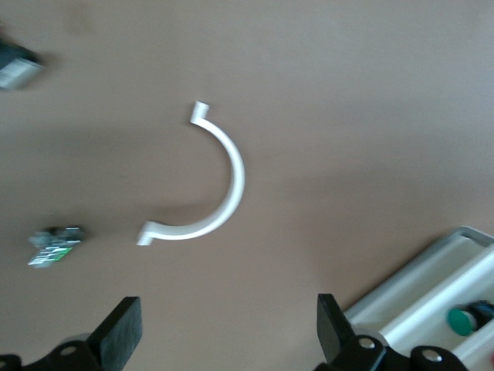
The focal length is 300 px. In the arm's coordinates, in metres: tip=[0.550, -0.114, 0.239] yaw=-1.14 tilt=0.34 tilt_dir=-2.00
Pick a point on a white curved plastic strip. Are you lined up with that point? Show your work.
White curved plastic strip: at (153, 229)
Spot straight below the gripper: (199, 175)
Gap right in the picture ~ -0.064 m
Gap up in the picture ~ -0.063 m
Picture right, in the arm's axes = (cos(yaw), sin(yaw)) = (cos(-1.14), sin(-1.14)) = (0.418, -0.909)
Picture up, in the arm's axes = (-sin(yaw), cos(yaw)) = (0.909, 0.418)
Move = gap right * picture right + gap up * picture up = -0.064 * (0.418, -0.909) + (-0.063) * (0.909, 0.418) = (-0.084, 0.032) m
New position = tip + move = (0.550, -0.114) + (-0.084, 0.032) = (0.466, -0.082) m
Length of the move = sqrt((-0.084)**2 + 0.032**2) = 0.090 m
Lined up (within 0.02 m)? 0.090 >= 0.02, so no
